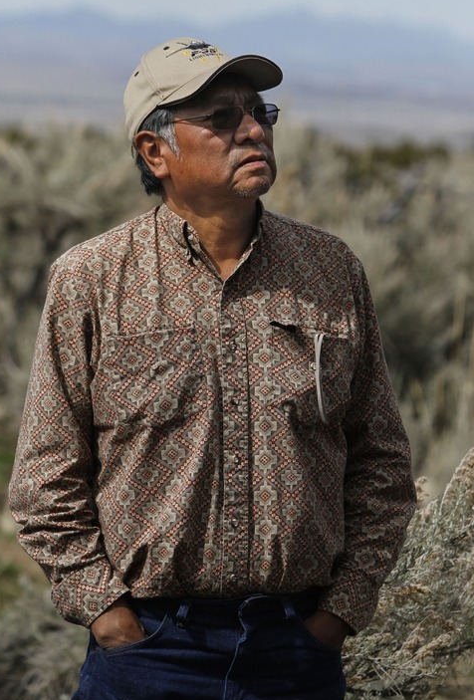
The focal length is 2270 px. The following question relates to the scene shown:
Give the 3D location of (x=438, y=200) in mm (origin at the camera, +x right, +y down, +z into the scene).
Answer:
(1914, -1418, 21542)

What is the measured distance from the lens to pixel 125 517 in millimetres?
4845

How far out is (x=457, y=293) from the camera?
56.8 feet

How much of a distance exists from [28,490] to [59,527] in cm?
11

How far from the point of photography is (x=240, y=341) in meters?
4.86

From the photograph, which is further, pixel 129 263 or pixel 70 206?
pixel 70 206

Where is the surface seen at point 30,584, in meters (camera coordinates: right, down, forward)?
(-0.83, 0.94, 9.11)

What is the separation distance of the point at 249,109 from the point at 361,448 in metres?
0.85

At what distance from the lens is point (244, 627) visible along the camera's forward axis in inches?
188

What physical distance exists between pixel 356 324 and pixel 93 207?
13221 mm

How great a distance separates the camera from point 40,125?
24978 millimetres

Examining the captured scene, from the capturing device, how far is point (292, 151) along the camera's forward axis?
2135 centimetres

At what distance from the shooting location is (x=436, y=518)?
628 centimetres

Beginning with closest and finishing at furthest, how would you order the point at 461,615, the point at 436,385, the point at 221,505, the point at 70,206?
1. the point at 221,505
2. the point at 461,615
3. the point at 436,385
4. the point at 70,206

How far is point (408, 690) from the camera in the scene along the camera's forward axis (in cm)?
627

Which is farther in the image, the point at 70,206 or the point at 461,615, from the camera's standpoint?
the point at 70,206

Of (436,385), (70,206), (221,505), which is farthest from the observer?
(70,206)

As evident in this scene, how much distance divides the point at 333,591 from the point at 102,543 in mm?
523

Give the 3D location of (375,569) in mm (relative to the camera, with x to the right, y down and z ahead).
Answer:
(316, 498, 5163)

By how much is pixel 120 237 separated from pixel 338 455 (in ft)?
2.28

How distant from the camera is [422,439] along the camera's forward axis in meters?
13.1

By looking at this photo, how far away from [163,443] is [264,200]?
9.86m

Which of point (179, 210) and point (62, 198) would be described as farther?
point (62, 198)
